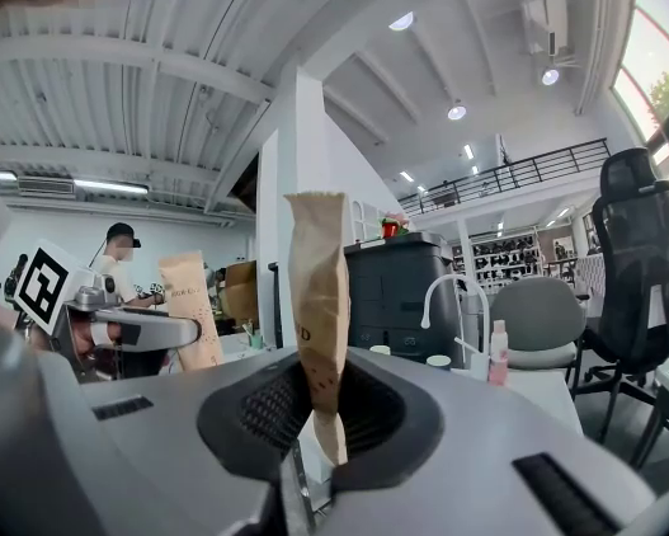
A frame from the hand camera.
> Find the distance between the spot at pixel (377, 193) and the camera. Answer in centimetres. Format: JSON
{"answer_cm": 314.5}
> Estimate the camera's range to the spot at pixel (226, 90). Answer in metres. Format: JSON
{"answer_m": 1.107}
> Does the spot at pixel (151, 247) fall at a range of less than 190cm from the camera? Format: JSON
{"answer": false}
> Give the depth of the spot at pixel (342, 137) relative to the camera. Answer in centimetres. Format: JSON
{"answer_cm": 282.7}
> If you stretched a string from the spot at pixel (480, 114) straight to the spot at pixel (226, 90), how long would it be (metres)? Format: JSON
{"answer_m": 6.283}
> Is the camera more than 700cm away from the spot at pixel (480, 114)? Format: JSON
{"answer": false}
